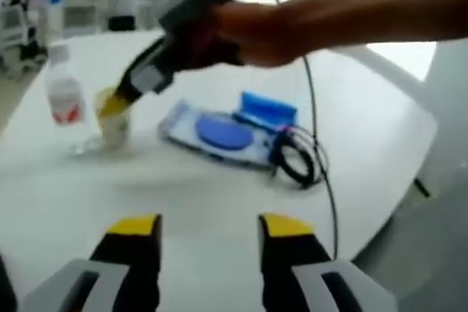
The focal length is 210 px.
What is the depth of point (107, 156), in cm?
30.5
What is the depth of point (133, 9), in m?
2.268
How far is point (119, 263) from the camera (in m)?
0.065
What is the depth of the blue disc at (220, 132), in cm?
37.4
